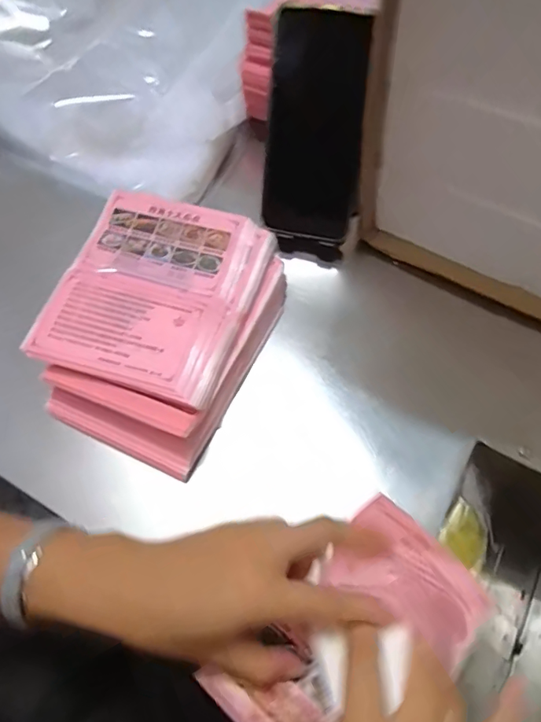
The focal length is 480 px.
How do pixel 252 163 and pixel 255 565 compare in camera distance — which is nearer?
pixel 255 565

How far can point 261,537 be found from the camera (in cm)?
27.5

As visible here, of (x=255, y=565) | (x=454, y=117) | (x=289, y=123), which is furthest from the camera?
(x=289, y=123)

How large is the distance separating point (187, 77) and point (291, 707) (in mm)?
534

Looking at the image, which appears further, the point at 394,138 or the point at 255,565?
the point at 394,138

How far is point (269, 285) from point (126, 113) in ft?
0.790

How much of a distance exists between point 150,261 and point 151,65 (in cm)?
28.7

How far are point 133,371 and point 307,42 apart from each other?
26.5 cm

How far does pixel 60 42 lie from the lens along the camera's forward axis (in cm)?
52.3

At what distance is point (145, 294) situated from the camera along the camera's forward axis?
365 mm

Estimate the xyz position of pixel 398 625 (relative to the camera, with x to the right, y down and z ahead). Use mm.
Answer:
(71, 148, 268)

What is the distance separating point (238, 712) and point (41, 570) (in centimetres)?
13.5

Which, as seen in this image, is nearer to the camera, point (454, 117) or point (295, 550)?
point (295, 550)

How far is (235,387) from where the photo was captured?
14.34 inches

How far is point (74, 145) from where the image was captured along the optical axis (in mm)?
488

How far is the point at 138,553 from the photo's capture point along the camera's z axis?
0.890 ft

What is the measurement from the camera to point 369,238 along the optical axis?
42.4cm

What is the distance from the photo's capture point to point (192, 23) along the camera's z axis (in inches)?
23.34

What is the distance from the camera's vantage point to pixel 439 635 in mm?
280

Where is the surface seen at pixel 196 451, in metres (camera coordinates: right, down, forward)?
(-0.052, 0.064, 0.338)

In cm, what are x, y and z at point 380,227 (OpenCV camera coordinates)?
(9.4, -11.4, 41.0)

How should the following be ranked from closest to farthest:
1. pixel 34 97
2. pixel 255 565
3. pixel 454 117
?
pixel 255 565
pixel 454 117
pixel 34 97

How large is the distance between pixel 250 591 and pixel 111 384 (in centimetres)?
17.0
